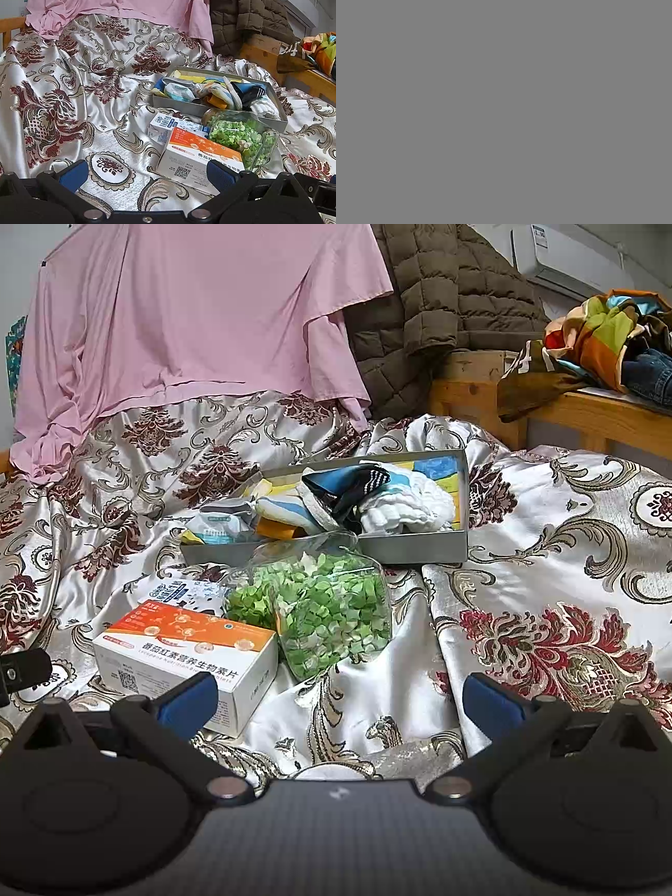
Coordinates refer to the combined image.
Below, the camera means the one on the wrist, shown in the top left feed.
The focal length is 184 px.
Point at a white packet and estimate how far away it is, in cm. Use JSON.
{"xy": [178, 93], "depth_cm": 43.3}
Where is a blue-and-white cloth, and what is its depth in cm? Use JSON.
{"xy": [224, 93], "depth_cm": 36.4}
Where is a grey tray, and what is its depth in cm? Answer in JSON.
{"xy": [197, 109], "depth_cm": 41.2}
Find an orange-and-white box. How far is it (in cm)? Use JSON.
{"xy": [197, 156], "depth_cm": 23.0}
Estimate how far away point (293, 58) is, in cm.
51.3
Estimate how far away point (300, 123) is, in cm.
38.1
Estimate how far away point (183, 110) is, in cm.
42.7
